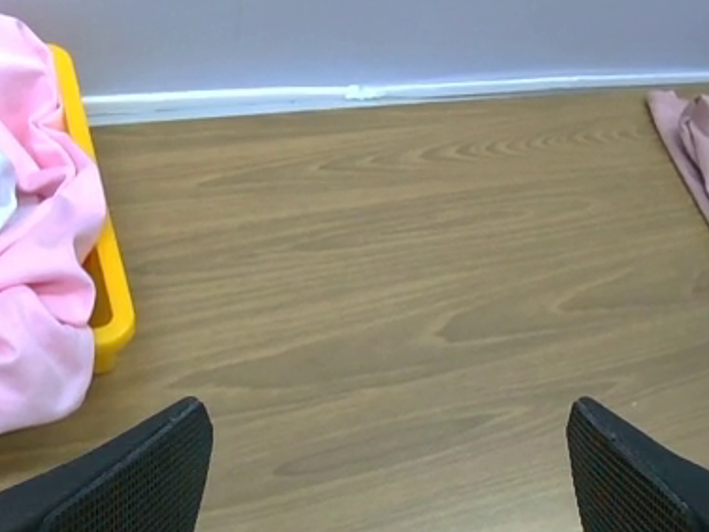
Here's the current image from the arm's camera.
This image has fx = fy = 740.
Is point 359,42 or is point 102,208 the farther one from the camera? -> Point 359,42
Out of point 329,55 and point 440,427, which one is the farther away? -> Point 329,55
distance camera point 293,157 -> 0.614 m
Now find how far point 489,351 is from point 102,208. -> 0.278 m
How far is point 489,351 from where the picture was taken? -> 0.534 m
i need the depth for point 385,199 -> 0.605 m
